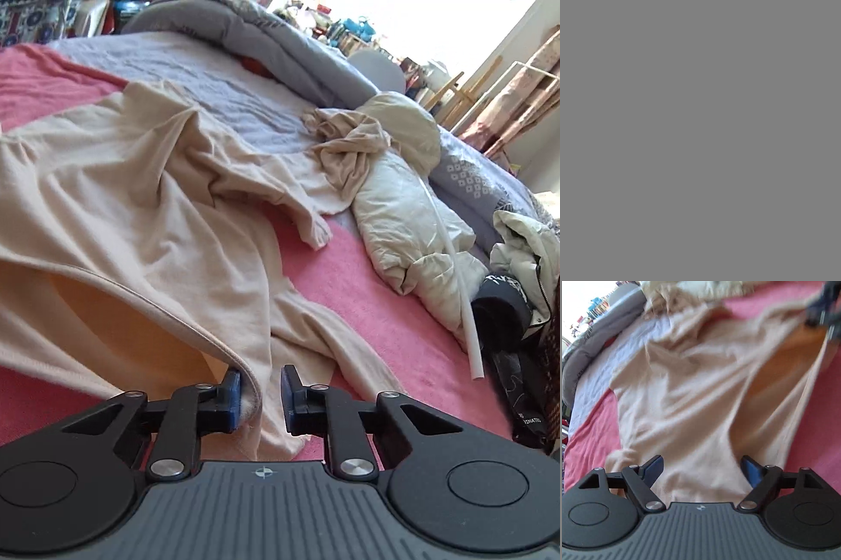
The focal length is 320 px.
The real-world distance between the grey duvet near <278, 56> and point <435, 76> is approximately 178.0 centimeters.
Of the grey duvet near <278, 56> and point <121, 513>, the lower depth value goes to point <121, 513>.
Along the camera's viewing axis, point <220, 33> is 72.1 centimeters out.
The real-world distance between point <121, 513> and point <220, 33> is approximately 103.1 centimeters.
The distance from point <78, 482> to point <56, 517> is 1.0 centimeters.
Point <482, 105> appears at a camera distance of 162.1 centimeters.
Taking point <56, 517> as the reference, point <192, 440> is farther away by 2.9 centimeters.
